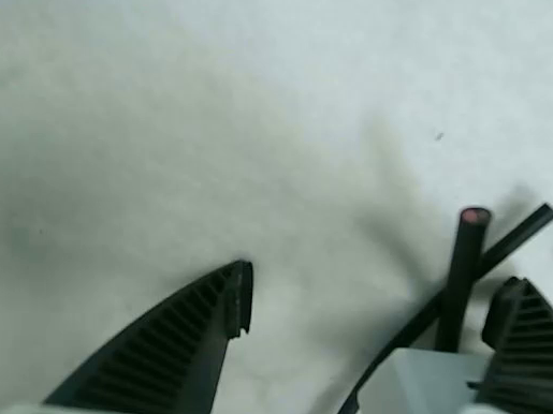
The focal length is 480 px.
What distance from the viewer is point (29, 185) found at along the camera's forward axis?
0.396 feet

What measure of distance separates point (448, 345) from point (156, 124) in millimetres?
95

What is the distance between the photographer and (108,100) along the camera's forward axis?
0.367 ft

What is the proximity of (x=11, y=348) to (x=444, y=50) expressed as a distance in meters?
0.14

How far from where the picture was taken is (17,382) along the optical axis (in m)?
0.15

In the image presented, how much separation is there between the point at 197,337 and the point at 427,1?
0.283 feet

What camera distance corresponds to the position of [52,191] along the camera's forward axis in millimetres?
121

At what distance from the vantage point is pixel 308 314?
0.13 meters

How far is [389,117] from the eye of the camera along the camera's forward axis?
11.3 cm

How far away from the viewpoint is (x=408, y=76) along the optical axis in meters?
0.11

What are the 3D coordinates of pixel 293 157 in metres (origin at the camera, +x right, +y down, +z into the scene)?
(0.004, -0.012, 0.117)

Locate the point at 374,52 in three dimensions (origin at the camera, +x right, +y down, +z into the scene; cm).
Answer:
(2.2, -3.4, 10.8)

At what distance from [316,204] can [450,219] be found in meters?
0.03

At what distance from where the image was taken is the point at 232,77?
11.0 centimetres

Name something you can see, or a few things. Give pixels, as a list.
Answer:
- white block (415, 402)
